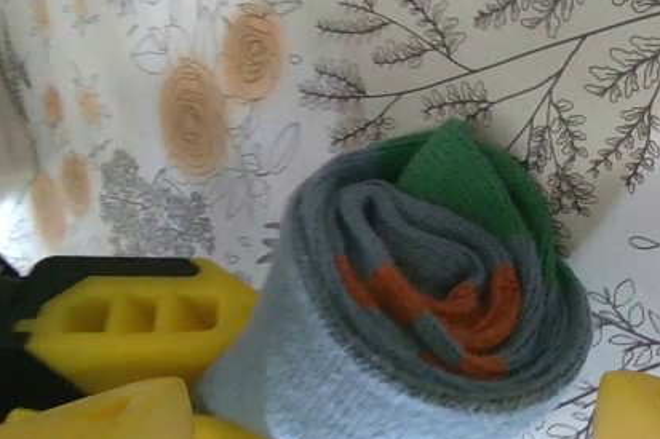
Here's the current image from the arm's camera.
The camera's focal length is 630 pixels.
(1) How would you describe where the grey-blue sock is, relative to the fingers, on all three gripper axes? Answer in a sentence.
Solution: The arm brings its fingertips to the grey-blue sock by translating the gripper 0.0 inches right, 0.1 inches up and 0.6 inches forward.
